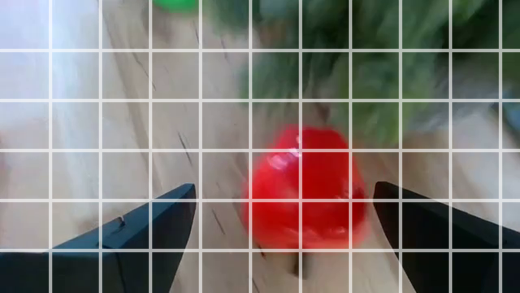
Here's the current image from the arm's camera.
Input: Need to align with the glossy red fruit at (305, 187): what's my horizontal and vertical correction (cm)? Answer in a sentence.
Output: 0.4cm to the right and 0.7cm up should do it.
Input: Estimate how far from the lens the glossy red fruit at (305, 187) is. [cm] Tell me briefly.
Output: Roughly 9.8cm.
